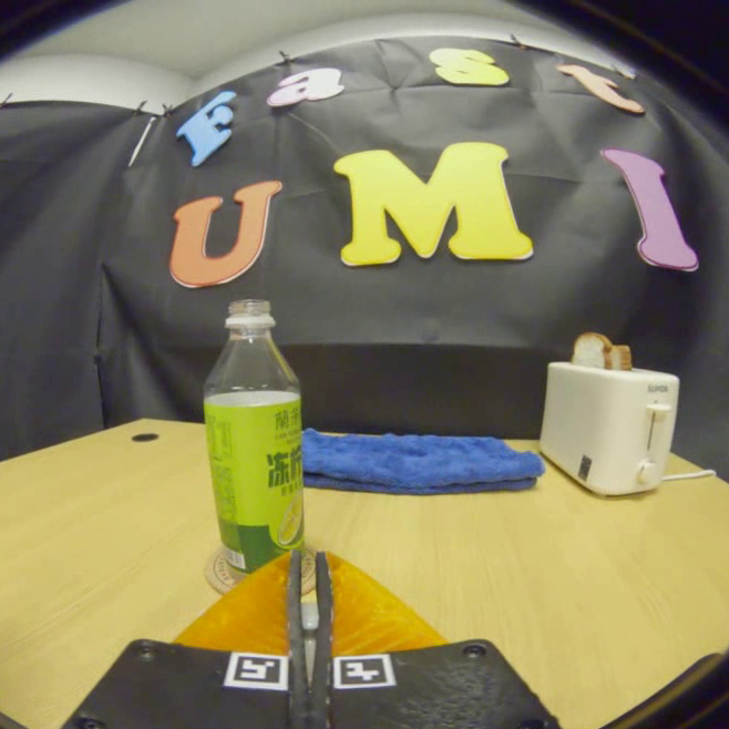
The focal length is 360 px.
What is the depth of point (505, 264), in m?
0.50
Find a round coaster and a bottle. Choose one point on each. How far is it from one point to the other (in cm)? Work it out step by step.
Round coaster: at (223, 577), depth ~ 22.7 cm
Bottle: at (252, 383), depth ~ 19.9 cm
Difference across the image ~ 15.9 cm
Depth difference = 22.7 - 19.9 = 2.8 cm
Distance = sqrt(difference across the image**2 + depth difference**2) = sqrt(15.9**2 + 2.8**2) = 16.1 cm
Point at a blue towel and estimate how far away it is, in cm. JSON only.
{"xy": [394, 463], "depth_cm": 44.4}
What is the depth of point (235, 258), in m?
0.73
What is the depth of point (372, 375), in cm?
62.7
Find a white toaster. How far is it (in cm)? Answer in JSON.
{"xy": [612, 408], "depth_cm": 28.8}
